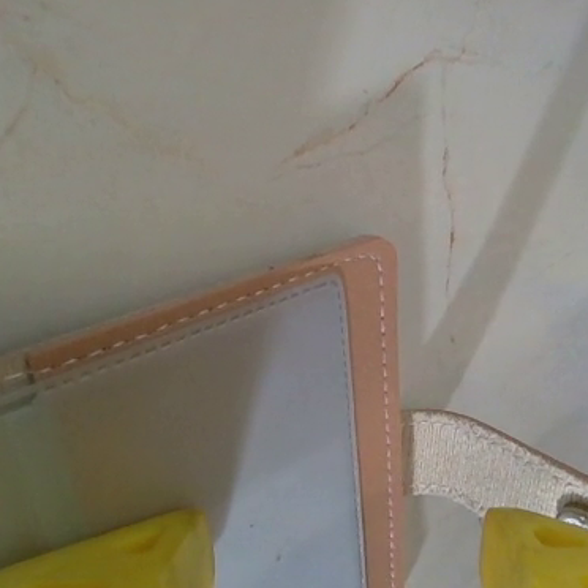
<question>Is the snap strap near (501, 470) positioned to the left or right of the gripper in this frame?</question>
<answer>right</answer>
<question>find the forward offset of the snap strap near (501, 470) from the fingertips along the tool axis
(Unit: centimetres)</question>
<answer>2.5</answer>
